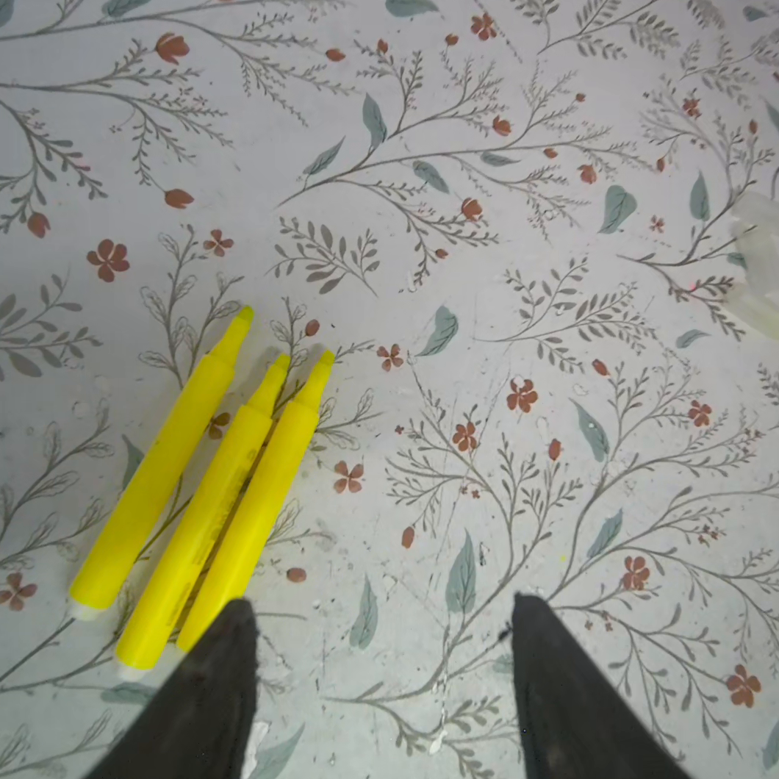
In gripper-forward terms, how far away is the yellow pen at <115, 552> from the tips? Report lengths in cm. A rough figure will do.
6 centimetres

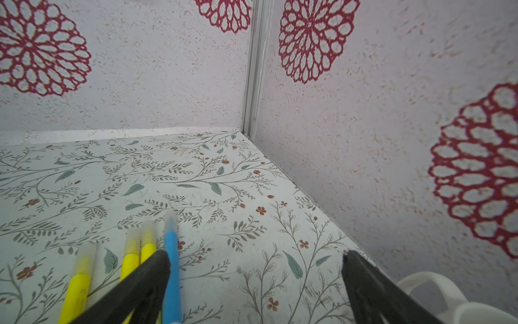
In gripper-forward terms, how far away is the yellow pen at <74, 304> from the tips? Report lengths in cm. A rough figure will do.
2 centimetres

